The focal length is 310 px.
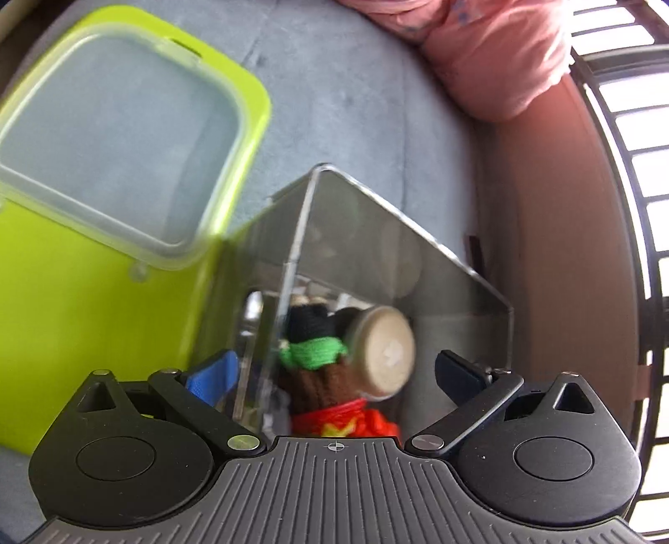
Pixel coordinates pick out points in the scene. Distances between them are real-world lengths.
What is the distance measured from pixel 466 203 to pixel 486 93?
0.865 feet

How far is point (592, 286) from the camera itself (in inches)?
18.06

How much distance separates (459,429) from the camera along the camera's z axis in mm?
63

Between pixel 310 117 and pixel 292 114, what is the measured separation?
27mm

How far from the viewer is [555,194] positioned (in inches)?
21.48

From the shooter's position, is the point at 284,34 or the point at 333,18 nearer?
the point at 284,34

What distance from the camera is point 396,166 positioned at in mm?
432

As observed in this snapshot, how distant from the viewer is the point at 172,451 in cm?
5.5

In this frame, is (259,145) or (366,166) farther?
(366,166)

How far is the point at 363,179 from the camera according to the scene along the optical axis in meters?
0.381

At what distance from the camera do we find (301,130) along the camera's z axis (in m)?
0.323

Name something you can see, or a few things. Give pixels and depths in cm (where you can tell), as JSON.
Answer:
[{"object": "round cream disc", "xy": [383, 354], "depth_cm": 30.4}, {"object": "knitted doll", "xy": [322, 368], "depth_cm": 24.3}, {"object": "clear lid", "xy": [113, 155]}, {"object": "blue-grey cloth", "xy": [356, 104], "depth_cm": 39.5}]

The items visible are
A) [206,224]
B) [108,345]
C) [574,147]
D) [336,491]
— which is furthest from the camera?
[574,147]

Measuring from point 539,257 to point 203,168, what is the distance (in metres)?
0.642

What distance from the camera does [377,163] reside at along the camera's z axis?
40.6 cm

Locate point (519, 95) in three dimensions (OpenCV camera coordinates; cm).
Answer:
(39.1, -38.2, 48.7)

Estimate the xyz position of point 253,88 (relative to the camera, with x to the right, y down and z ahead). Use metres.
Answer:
(-0.078, -0.188, 0.263)

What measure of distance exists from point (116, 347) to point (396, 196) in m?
0.378
